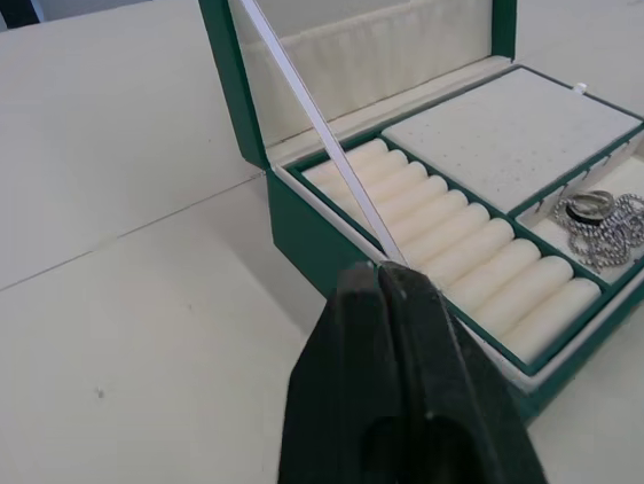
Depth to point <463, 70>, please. Around 12.8 inches
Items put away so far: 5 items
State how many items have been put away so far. So far, 5 items have been put away.
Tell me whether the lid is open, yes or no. Yes, the lid is open.
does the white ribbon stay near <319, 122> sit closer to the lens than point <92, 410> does Yes
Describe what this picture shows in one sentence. An open green box with a cream padded interior sits on a pale surface, with a dark gripper in front of it and some silver-coloured jewelry in one compartment.
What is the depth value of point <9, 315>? Around 10.2 inches
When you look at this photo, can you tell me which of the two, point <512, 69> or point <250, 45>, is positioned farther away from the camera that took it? Point <512, 69>
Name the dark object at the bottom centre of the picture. A black robot gripper
